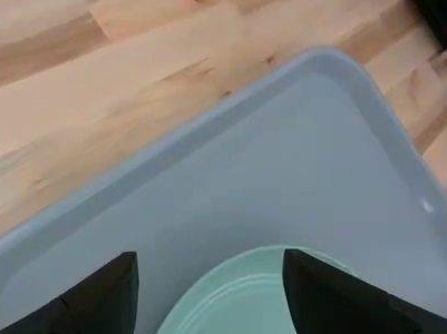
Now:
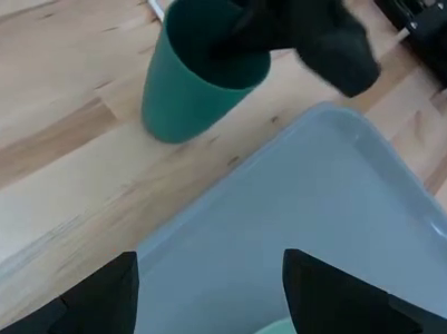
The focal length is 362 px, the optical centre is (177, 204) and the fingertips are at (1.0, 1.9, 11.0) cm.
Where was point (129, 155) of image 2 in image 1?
[117, 77]
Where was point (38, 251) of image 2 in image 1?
[14, 163]
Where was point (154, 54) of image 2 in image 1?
out of view
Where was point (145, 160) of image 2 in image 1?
[133, 84]
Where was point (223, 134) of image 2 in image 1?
[218, 66]
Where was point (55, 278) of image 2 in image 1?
[31, 191]
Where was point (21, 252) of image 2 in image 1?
out of view
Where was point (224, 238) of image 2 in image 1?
[208, 170]
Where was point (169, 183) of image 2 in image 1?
[157, 110]
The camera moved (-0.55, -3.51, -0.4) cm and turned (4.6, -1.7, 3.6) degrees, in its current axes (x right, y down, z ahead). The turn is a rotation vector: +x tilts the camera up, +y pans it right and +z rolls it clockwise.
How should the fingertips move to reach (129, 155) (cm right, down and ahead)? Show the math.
In image 1: (117, 77)
Lens distortion: small
Corrected for the turn = (117, 77) rotated by (-4.6, 1.7, -3.6) degrees = (123, 113)
Disparity in y = 113 − 155 = -42 px
Pixels from centre = 113 − 204 = -91 px
Depth = (focal length × move down − pixels from centre × move ahead) ÷ disparity = (362 × (-3.51) − (-91) × (-0.4)) ÷ (-42) = (-1270.62 − 36.4) ÷ (-42) = -1307.02 ÷ (-42) = 31.1 cm
Right of the camera = (x − centre x) × depth ÷ focal length = (129 − 177) × 31.1 ÷ 362 = -4.1 cm
Down from the camera = (y − centre y) × depth ÷ focal length = (155 − 204) × 31.1 ÷ 362 = -4.2 cm
From the fingertips = (right, down, depth) − fingertips = (-4.1, -4.2, 31.1) − (1.0, 1.9, 11.0) = (-5.1, -6.1, 20.1) cm
Would closing now pinch that exact spot? no
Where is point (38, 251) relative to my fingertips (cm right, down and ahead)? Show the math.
In image 1: (14, 163)
Lens distortion: small
Corrected for the turn = (14, 163) rotated by (-4.6, 1.7, -3.6) degrees = (26, 202)
Disparity in y = 202 − 251 = -49 px
Pixels from centre = 202 − 204 = -2 px
Depth = (focal length × move down − pixels from centre × move ahead) ÷ disparity = (362 × (-3.51) − (-2) × (-0.4)) ÷ (-49) = (-1270.62 − 0.8) ÷ (-49) = -1271.42 ÷ (-49) = 25.9 cm
Right of the camera = (x − centre x) × depth ÷ focal length = (38 − 177) × 25.9 ÷ 362 = -9.9 cm
Down from the camera = (y − centre y) × depth ÷ focal length = (251 − 204) × 25.9 ÷ 362 = 3.4 cm
From the fingertips = (right, down, depth) − fingertips = (-9.9, 3.4, 25.9) − (1.0, 1.9, 11.0) = (-10.9, 1.5, 14.9) cm
Would closing now pinch that exact spot? no
